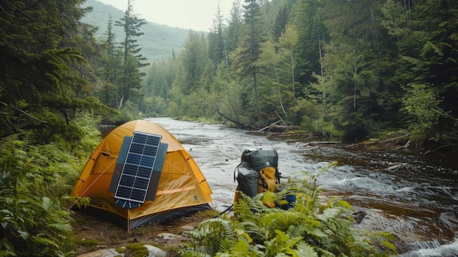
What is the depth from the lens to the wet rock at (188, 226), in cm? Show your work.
Edge pixels: (181, 228), (197, 224)
Real size parallel to the image plane: about 33.9 cm
Size in the image = sqrt((197 - 181)^2 + (228 - 224)^2) = 16 px
Focal length: about 290 px
Distance = focal length * real size / size in the image = 290 * 33.9 / 16 = 614.4 cm
